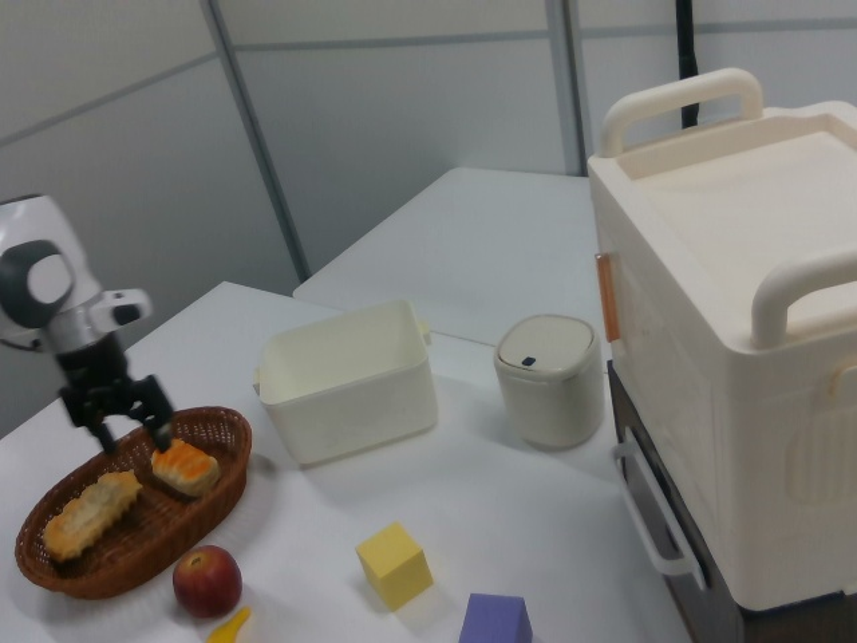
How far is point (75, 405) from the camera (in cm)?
104.6
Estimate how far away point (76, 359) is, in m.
0.962
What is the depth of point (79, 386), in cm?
97.8
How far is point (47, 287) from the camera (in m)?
0.863
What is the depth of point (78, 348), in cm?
96.5
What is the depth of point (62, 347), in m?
0.948
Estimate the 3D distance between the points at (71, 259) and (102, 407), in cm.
20.3
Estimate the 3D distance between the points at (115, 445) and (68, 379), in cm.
13.9
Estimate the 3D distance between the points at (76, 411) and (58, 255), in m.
0.251
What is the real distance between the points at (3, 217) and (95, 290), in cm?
13.1
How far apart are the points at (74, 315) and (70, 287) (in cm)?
5.4
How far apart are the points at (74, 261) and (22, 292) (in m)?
0.109
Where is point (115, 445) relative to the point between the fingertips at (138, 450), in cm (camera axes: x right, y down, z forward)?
-3.8, -0.4, 2.2
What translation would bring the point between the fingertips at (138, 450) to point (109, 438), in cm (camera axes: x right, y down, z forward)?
-4.4, -1.4, 1.3
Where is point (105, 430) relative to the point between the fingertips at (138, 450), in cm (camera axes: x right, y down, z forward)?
-4.7, -2.5, 0.8
